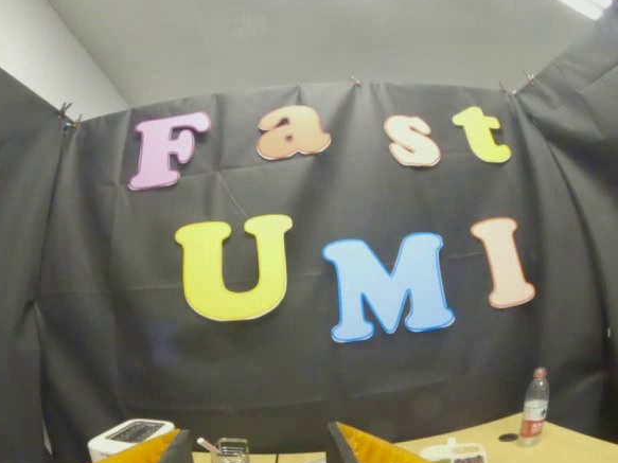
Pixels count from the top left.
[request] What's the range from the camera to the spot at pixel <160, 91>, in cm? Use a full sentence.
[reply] In this image, the depth of the spot at pixel <160, 91> is roughly 245.6 cm.
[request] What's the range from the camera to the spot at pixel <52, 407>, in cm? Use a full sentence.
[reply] In this image, the depth of the spot at pixel <52, 407> is roughly 70.8 cm.
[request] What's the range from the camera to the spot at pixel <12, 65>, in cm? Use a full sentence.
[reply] In this image, the depth of the spot at pixel <12, 65> is roughly 106.5 cm.
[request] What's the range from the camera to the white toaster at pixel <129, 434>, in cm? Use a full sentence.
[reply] In this image, the depth of the white toaster at pixel <129, 434> is roughly 52.3 cm.
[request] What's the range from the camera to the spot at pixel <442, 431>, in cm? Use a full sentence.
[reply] In this image, the depth of the spot at pixel <442, 431> is roughly 80.7 cm.
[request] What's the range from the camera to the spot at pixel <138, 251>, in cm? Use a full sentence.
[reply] In this image, the depth of the spot at pixel <138, 251> is roughly 95.4 cm.
